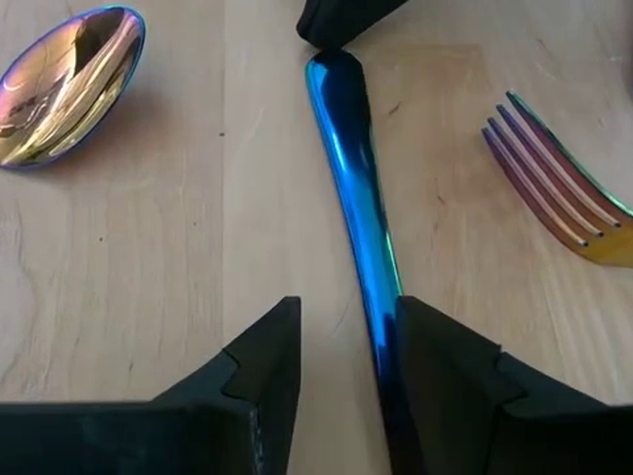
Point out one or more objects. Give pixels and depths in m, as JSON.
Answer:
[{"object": "coppery spoon", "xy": [57, 85], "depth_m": 0.125}, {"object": "pink-gold fork", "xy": [578, 213], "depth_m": 0.118}, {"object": "blue handle", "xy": [356, 224], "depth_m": 0.124}]

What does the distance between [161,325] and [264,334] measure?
0.050m

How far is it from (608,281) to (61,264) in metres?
0.160

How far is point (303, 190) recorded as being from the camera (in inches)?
5.22

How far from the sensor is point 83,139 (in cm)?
12.8

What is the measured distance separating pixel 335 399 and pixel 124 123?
0.356 feet

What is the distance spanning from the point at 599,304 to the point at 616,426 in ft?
0.323

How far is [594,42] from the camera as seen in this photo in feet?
0.515

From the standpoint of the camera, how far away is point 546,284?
0.124 m

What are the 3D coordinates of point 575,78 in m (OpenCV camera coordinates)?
(0.092, -0.057, 0.151)

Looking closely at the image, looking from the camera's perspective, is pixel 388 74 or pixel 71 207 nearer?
pixel 71 207

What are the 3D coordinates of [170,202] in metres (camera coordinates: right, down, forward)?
(-0.044, -0.011, 0.130)

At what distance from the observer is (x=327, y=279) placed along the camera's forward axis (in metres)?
0.123

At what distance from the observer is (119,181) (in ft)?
0.434

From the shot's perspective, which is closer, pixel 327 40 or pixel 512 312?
pixel 512 312

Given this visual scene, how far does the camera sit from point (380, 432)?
10.8cm

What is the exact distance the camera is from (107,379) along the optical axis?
112 mm
